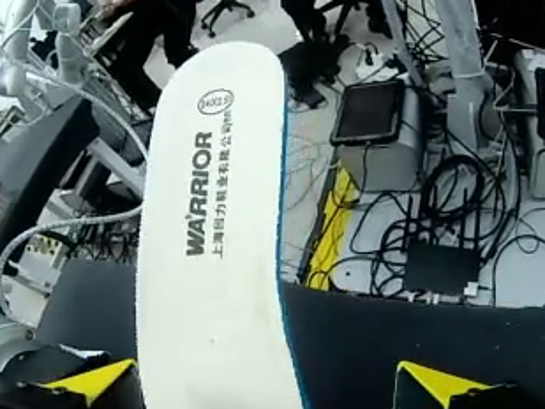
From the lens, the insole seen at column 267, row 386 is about 12.2 cm away.
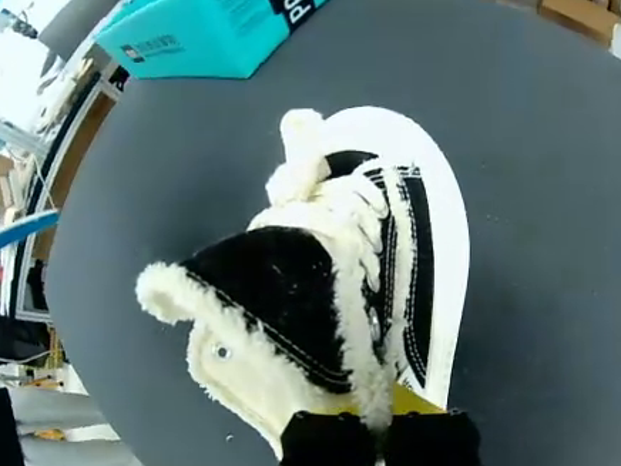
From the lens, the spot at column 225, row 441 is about 20.5 cm away.
